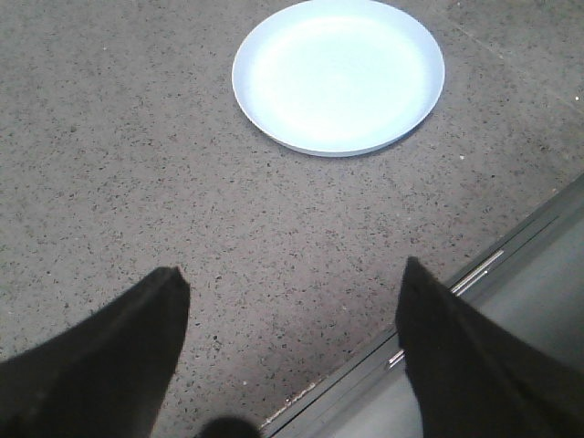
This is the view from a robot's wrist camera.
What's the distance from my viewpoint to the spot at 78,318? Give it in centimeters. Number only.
31.7
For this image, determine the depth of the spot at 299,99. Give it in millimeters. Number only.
398
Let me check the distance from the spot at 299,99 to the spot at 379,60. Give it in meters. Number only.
0.085
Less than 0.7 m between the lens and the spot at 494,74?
Yes
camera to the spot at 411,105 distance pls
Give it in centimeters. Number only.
38.3
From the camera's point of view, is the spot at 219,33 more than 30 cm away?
Yes
